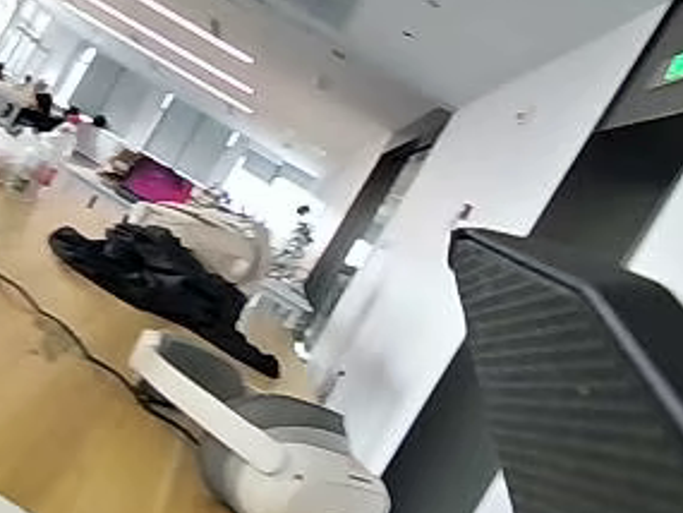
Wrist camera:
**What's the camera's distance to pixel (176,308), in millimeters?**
1216 mm.

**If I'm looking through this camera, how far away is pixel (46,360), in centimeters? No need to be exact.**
68 cm.

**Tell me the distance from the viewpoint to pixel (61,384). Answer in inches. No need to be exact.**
26 in.

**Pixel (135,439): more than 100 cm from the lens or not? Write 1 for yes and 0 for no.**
0

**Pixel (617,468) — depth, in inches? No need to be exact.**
3 in.

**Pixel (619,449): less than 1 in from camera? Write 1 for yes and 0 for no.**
0

